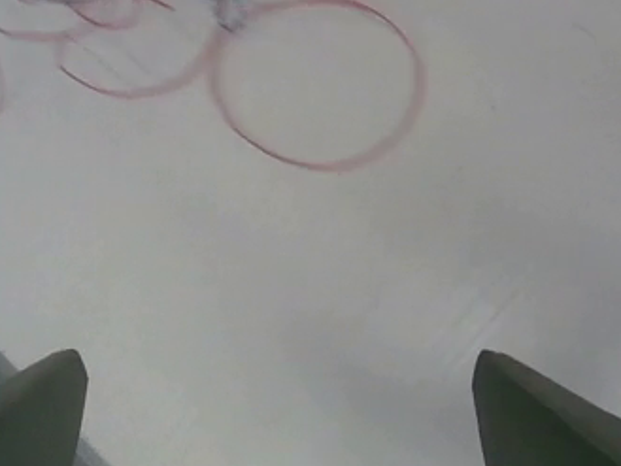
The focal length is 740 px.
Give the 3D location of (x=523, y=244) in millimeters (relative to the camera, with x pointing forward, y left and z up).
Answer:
(293, -84, -5)

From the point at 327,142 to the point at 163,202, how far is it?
0.082 m

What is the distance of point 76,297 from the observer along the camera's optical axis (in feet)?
1.155

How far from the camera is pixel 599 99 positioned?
294 mm

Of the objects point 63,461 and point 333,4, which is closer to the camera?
point 63,461

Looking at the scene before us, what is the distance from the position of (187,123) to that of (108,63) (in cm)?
5.6

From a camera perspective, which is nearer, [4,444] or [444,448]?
[4,444]

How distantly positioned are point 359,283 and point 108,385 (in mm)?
129

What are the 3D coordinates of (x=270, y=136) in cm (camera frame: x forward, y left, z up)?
(33.3, 1.7, 4.3)

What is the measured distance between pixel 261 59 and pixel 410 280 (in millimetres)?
122

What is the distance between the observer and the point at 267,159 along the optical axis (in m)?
0.332

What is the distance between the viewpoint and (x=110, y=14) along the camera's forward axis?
37.0 centimetres

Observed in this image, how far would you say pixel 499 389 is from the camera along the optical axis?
0.137m

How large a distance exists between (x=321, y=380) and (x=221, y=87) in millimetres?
141

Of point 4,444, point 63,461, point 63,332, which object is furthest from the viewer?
point 63,332

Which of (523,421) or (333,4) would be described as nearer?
(523,421)

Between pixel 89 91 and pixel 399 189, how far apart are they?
0.164 meters

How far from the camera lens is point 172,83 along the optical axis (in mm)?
353

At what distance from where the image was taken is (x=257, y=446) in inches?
12.31

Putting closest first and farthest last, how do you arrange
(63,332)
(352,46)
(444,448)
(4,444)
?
(4,444), (444,448), (352,46), (63,332)

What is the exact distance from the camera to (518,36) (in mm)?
308

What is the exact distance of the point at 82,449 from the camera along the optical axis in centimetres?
33.9

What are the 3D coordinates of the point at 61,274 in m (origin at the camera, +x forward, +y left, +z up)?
(0.357, 0.121, -0.020)
